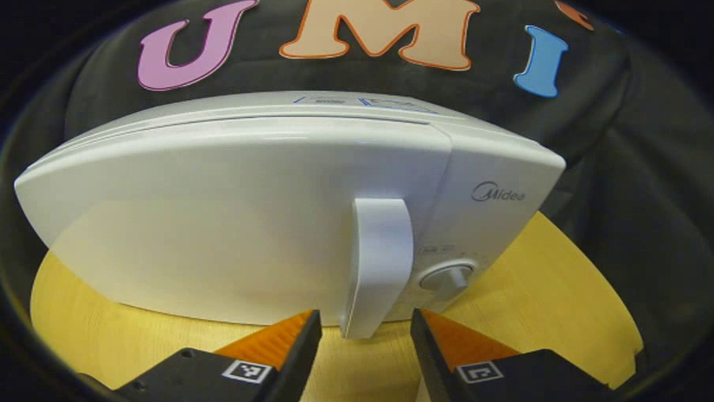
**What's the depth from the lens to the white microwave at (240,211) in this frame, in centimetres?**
about 11.7 centimetres

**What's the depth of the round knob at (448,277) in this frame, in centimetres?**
about 16.0 centimetres

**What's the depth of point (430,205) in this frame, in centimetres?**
about 12.5 centimetres

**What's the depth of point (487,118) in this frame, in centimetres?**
about 49.4 centimetres

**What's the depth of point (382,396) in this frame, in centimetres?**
about 15.7 centimetres

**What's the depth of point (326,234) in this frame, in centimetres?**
about 13.2 centimetres

